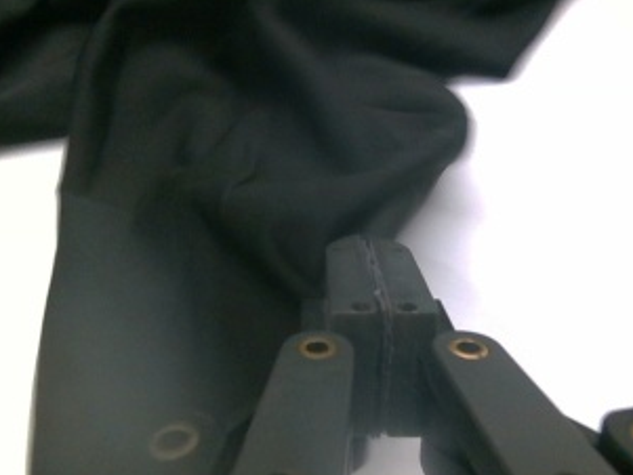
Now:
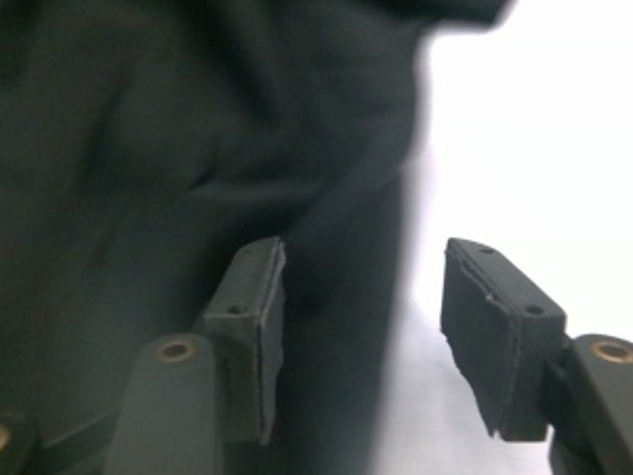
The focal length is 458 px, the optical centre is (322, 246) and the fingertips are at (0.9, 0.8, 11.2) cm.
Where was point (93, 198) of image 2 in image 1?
[168, 213]
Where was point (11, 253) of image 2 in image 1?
[107, 269]
